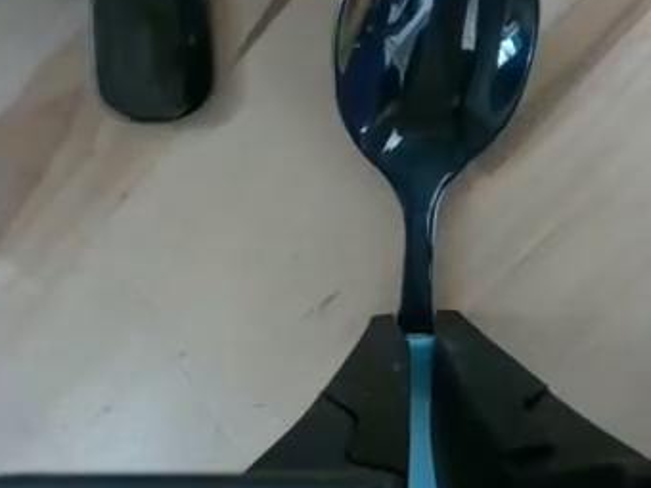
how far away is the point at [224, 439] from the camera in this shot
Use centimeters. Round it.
The point at [224, 439] sits about 12 centimeters away.
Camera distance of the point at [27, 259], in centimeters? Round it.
Its depth is about 11 centimeters.
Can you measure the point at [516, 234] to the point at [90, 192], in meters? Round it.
Around 0.07 meters, point to point.
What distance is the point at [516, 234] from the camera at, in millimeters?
105 millimeters.
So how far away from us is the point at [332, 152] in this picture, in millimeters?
It's about 101 millimeters away.
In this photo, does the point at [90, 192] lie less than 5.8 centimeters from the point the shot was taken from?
no
